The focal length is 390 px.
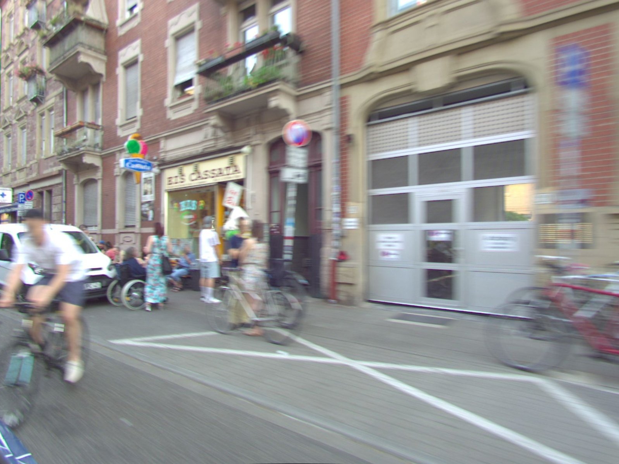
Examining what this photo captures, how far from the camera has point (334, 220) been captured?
7.82 meters

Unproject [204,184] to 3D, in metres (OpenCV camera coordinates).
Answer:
(-2.88, -1.26, 10.47)

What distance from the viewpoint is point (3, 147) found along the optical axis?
21.8m

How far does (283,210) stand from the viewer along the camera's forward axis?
359 inches

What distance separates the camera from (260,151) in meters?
9.15

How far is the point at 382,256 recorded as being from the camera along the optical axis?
747 cm

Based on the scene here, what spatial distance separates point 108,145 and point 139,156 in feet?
11.4

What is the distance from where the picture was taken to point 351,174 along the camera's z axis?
7.64 meters

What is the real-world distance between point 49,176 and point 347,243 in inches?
605

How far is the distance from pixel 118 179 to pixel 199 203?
15.5 ft

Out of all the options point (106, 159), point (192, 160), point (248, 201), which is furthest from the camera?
point (106, 159)

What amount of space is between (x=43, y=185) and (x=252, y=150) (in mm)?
13573

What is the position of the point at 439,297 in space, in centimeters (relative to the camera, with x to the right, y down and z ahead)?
(263, 129, 788)

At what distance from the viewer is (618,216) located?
5167mm

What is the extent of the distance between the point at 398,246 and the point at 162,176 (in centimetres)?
777

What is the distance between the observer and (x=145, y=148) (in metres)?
11.5

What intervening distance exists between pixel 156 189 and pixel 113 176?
9.57ft

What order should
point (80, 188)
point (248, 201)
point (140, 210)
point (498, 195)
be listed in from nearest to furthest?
point (498, 195) < point (248, 201) < point (140, 210) < point (80, 188)

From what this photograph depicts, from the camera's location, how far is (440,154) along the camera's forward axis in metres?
6.85

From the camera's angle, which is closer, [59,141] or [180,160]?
[180,160]

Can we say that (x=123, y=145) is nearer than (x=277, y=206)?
No

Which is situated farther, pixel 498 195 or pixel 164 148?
pixel 164 148

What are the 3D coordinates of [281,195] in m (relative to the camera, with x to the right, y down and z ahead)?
(-0.71, -0.90, 9.67)
